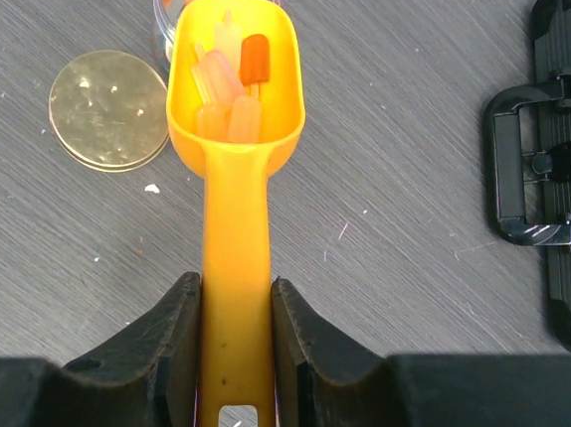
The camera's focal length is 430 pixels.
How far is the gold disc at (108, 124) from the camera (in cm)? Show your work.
Real span ≈ 8.4 cm
Edge pixels: (108, 51), (108, 171)
Apparent span = 171 − 51 = 120 px
Depth = focal length × real span ÷ apparent span = 430 × 8.4 ÷ 120 = 30.1 cm
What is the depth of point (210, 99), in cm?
19.7
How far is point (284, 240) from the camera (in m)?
0.33
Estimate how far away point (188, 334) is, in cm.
10.0
